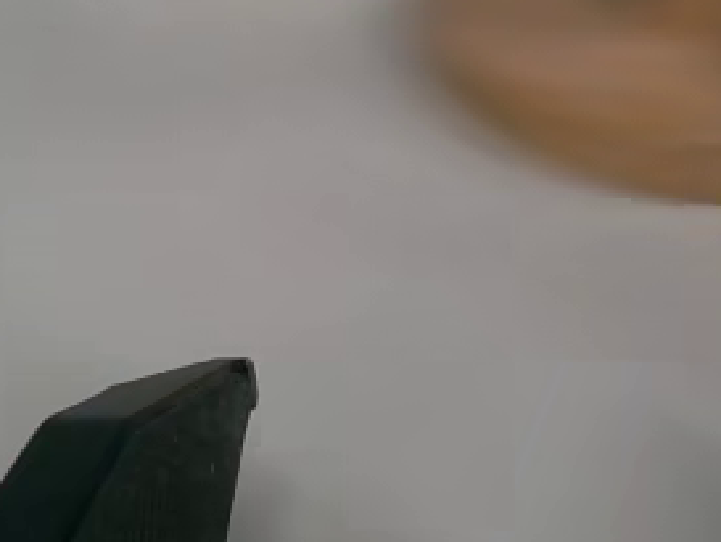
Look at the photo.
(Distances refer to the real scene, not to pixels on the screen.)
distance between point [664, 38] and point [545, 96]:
4cm
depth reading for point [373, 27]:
25cm
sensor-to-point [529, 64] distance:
21cm
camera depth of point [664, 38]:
22cm
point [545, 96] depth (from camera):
21cm
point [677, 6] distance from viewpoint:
22cm
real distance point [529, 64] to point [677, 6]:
3cm
